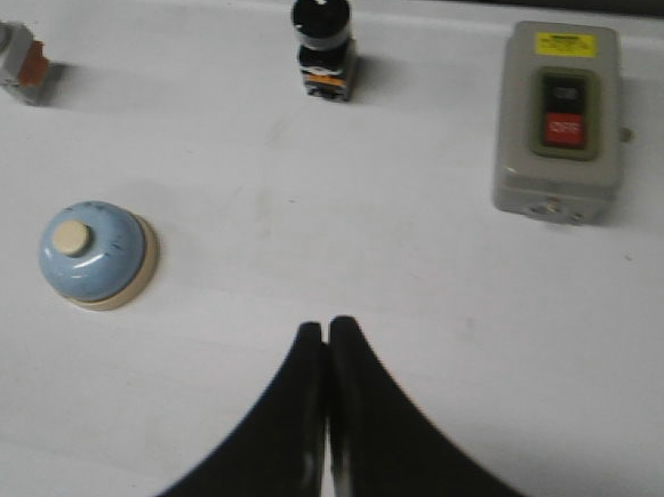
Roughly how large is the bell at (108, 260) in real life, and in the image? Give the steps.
Physical size ≈ 6.4 cm
Edges: (46, 229), (150, 281)
Apparent size = √((150 − 46)² + (281 − 229)²) = 116 px
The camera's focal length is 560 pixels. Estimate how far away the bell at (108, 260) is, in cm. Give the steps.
Depth = focal length × physical size ÷ apparent size = 560 × 6.4 ÷ 116 = 30.9 cm
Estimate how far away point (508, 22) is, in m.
0.384
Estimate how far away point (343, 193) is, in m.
0.348
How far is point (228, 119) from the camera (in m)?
0.377
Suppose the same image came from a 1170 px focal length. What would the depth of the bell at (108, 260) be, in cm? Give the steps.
Depth = focal length × physical size ÷ apparent size = 1170 × 6.4 ÷ 116 = 64.6 cm
